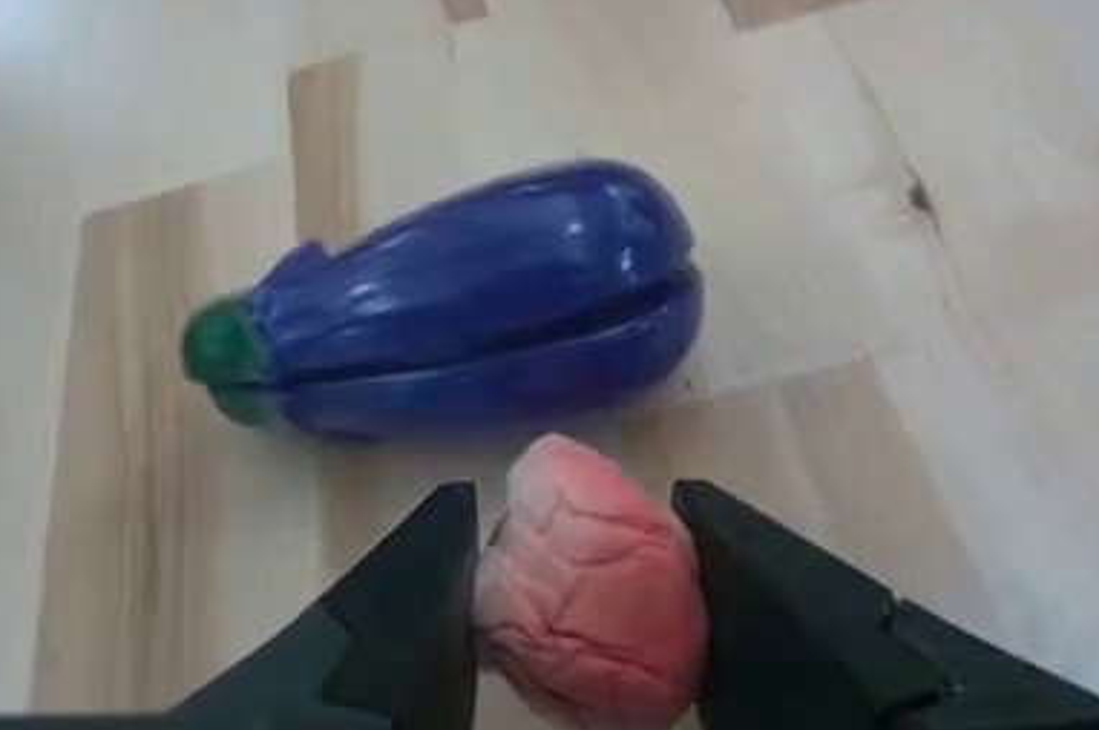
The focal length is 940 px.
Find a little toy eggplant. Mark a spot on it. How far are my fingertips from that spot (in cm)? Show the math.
Where the fingertips would meet: pixel (578, 515), depth ≈ 10.9 cm
Little toy eggplant: pixel (499, 317), depth ≈ 11.7 cm
Forward = object depth - fingertip depth = 11.7 - 10.9 = 0.8 cm
Right of the fingertips ≈ -0.9 cm
Down from the fingertips ≈ -2.3 cm
Straight-line distance = √(forward² + right² + down²) = √(0.8² + (-0.9)² + (-2.3)²) = 2.6 cm
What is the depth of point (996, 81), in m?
0.154
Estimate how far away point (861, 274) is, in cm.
13.9
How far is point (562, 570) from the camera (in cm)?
8.9
